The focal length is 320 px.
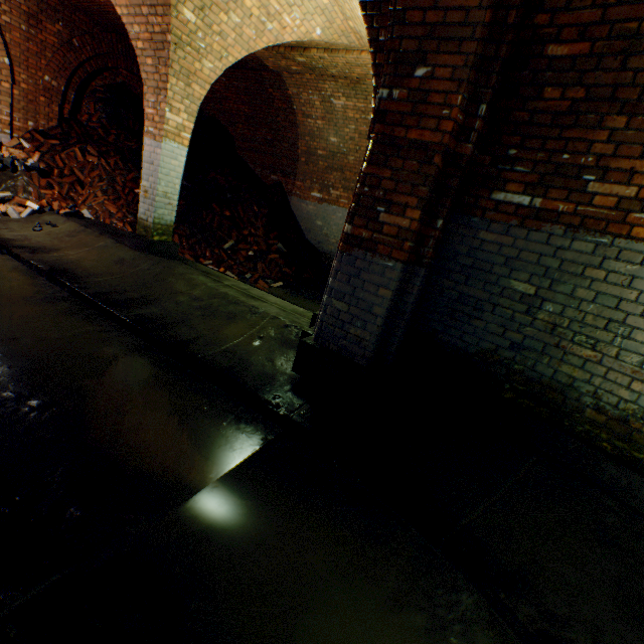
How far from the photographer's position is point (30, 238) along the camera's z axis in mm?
5590

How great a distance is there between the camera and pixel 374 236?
3064 millimetres

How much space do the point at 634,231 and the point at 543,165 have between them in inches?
35.1

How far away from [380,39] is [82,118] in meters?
9.26

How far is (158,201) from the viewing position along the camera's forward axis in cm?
549

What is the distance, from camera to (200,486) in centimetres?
211

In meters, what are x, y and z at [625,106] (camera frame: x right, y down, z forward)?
(2.31, -1.64, 2.45)

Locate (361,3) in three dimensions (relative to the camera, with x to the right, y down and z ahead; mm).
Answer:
(385, -3087, 3121)

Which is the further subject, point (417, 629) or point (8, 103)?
point (8, 103)

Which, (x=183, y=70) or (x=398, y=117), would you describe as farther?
(x=183, y=70)

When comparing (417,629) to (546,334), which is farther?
(546,334)

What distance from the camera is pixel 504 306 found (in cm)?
314

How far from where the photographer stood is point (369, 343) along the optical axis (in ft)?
10.6

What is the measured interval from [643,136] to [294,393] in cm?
354

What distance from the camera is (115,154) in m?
8.16

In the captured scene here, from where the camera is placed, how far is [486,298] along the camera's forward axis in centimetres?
323

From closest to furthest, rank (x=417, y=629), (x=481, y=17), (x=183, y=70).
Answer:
(x=417, y=629) < (x=481, y=17) < (x=183, y=70)

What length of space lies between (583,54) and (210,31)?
4801 millimetres

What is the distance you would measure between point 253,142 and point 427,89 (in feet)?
28.9

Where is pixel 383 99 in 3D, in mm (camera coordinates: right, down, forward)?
(539, -1943, 2807)

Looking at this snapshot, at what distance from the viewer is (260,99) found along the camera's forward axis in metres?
8.85

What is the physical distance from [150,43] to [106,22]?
17.4 feet

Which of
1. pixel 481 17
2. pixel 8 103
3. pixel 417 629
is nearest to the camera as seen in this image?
pixel 417 629
